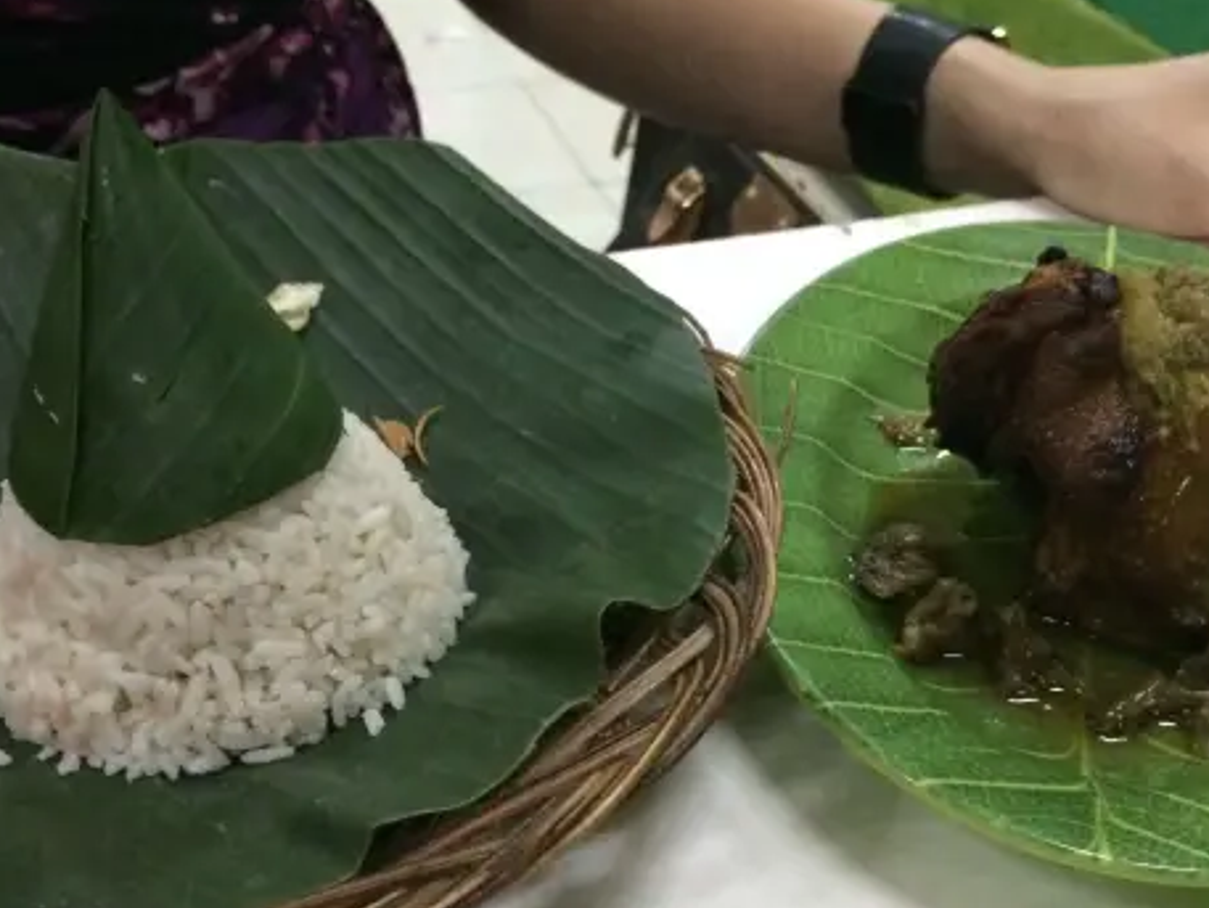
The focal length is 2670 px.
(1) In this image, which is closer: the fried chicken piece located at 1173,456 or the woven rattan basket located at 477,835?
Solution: The woven rattan basket
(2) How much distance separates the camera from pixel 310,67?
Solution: 870 millimeters
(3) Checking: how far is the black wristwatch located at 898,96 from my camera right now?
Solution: 903 millimeters
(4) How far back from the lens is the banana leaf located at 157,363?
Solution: 611 millimeters
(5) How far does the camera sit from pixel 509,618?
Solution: 638 millimeters
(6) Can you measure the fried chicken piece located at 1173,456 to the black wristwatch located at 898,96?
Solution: 264 millimeters
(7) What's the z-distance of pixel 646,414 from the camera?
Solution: 687 millimeters
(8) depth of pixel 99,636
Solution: 608 millimeters
